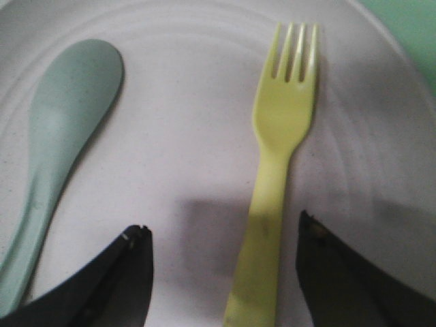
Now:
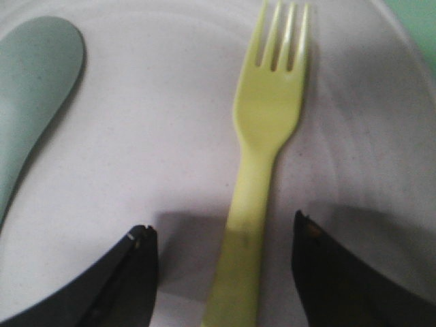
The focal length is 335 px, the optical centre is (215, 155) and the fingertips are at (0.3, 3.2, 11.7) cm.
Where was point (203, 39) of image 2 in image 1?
[225, 56]
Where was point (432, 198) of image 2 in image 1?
[431, 190]
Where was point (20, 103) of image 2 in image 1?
[71, 113]
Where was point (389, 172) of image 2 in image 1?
[392, 168]
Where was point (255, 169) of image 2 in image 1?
[273, 169]
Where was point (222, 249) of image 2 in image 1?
[244, 239]
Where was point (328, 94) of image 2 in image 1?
[336, 101]
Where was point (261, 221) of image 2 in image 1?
[279, 215]
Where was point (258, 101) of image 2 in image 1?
[275, 108]
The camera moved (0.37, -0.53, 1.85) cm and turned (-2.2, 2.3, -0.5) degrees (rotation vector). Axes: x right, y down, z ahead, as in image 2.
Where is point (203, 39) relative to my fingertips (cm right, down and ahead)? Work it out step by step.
In image 1: (225, 56)
Lens distortion: small
Corrected for the turn = (225, 56) rotated by (2.2, -2.3, 0.5) degrees = (213, 42)
Shift in x = 213 − 203 = 10 px
Pixels from centre = 213 − 215 = -2 px
Depth = (focal length × move right − pixels from centre × move ahead) ÷ shift = (335 × 0.37 − (-2) × 1.85) ÷ 10 = (123.95 − (-3.7)) ÷ 10 = 127.65 ÷ 10 = 12.8 cm
Right of the camera = (x − centre x) × depth ÷ focal length = (203 − 215) × 12.8 ÷ 335 = -0.5 cm
Down from the camera = (y − centre y) × depth ÷ focal length = (39 − 155) × 12.8 ÷ 335 = -4.4 cm
From the fingertips = (right, down, depth) − fingertips = (-0.5, -4.4, 12.8) − (0.3, 3.2, 11.7) = (-0.8, -7.6, 1.1) cm
Between the fingers? no
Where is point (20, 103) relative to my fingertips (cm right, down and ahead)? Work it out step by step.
In image 1: (71, 113)
Lens distortion: small
Corrected for the turn = (71, 113) rotated by (2.2, -2.3, 0.5) degrees = (54, 98)
Shift in x = 54 − 20 = 34 px
Pixels from centre = 54 − 215 = -161 px
Depth = (focal length × move right − pixels from centre × move ahead) ÷ shift = (335 × 0.37 − (-161) × 1.85) ÷ 34 = (123.95 − (-297.85)) ÷ 34 = 421.8 ÷ 34 = 12.4 cm
Right of the camera = (x − centre x) × depth ÷ focal length = (20 − 215) × 12.4 ÷ 335 = -7.2 cm
Down from the camera = (y − centre y) × depth ÷ focal length = (103 − 155) × 12.4 ÷ 335 = -1.9 cm
From the fingertips = (right, down, depth) − fingertips = (-7.2, -1.9, 12.4) − (0.3, 3.2, 11.7) = (-7.5, -5.1, 0.7) cm
Between the fingers? no
